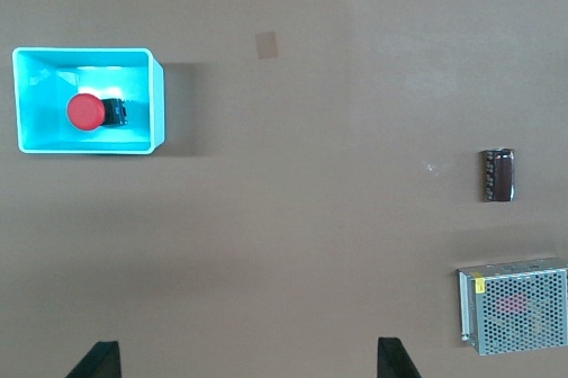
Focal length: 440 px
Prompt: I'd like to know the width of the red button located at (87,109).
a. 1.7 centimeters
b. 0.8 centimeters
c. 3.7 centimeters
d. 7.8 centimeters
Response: c

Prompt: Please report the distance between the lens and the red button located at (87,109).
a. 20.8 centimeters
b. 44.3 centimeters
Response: b

